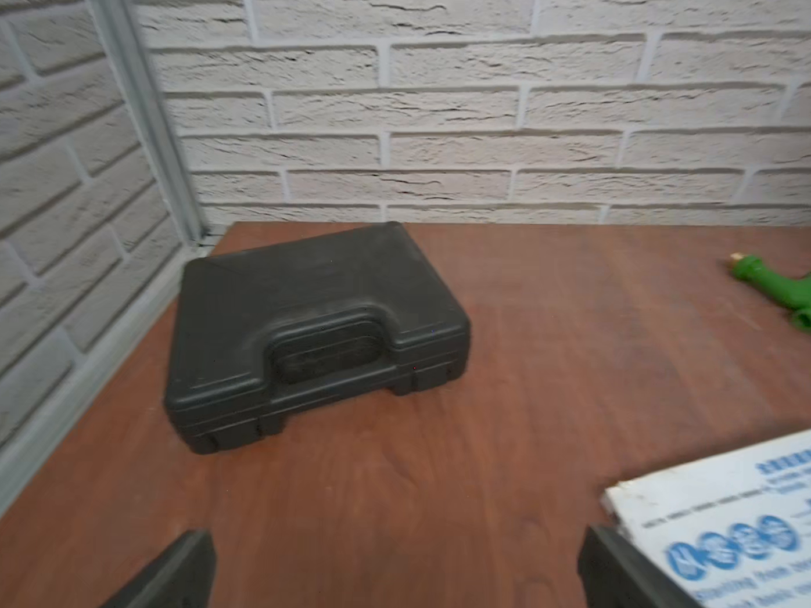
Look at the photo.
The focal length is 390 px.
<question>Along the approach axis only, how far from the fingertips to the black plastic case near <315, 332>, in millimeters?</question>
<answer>The black plastic case near <315, 332>: 215 mm.</answer>
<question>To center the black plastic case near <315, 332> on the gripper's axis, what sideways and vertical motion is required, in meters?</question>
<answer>It's 0.071 m left and 0.069 m down.</answer>
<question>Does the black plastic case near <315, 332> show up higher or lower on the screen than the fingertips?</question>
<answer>In the photo, the black plastic case near <315, 332> appears higher than the fingertips.</answer>
